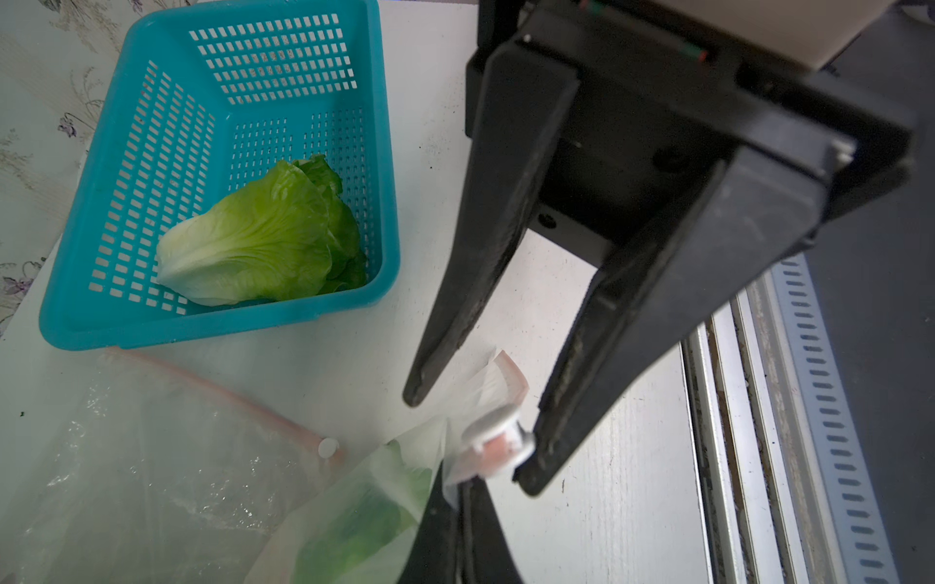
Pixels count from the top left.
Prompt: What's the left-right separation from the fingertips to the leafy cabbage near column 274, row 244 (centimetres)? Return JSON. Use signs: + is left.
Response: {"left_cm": 15.7}

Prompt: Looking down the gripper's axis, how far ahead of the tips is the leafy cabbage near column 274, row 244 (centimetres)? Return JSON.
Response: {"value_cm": 19.9}

